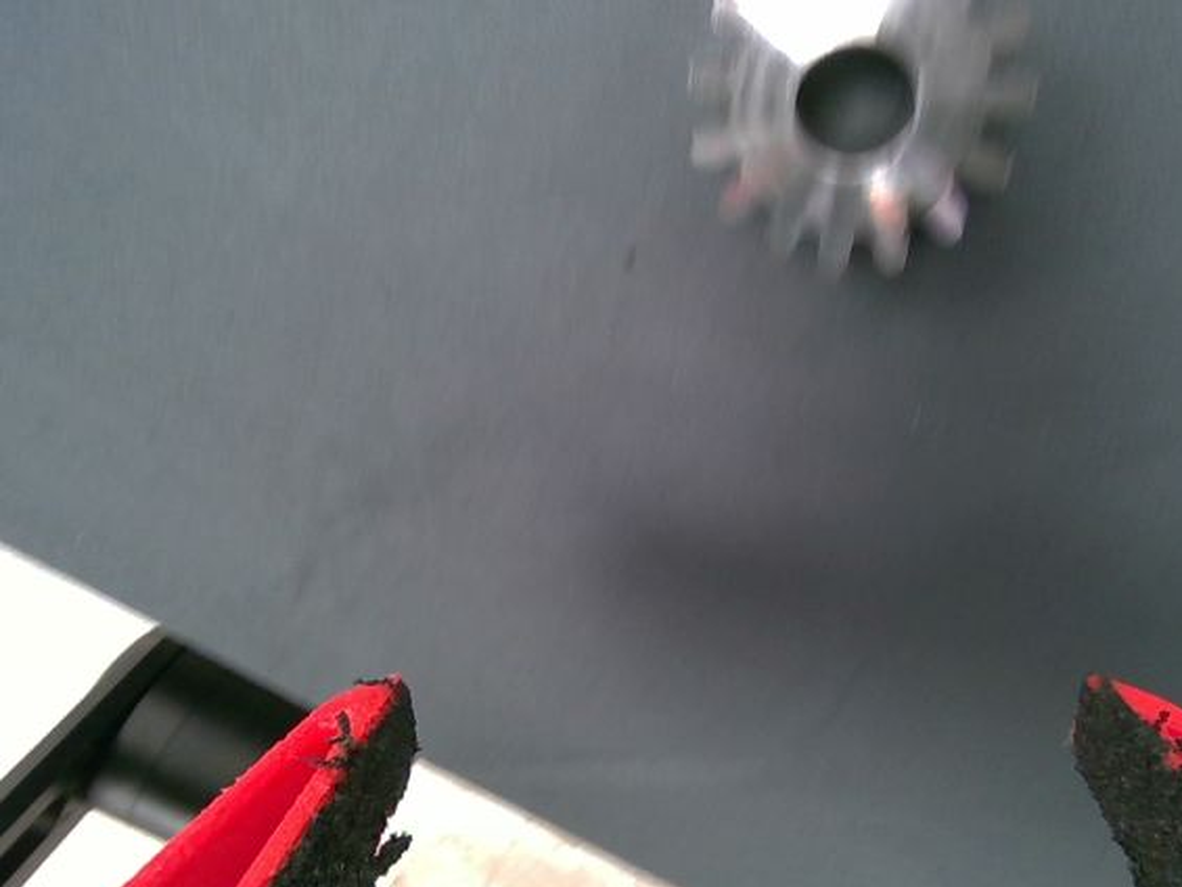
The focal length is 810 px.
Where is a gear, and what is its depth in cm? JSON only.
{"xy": [862, 130], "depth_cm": 11.6}
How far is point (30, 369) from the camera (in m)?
0.167
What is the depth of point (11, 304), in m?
0.159
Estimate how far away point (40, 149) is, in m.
0.141
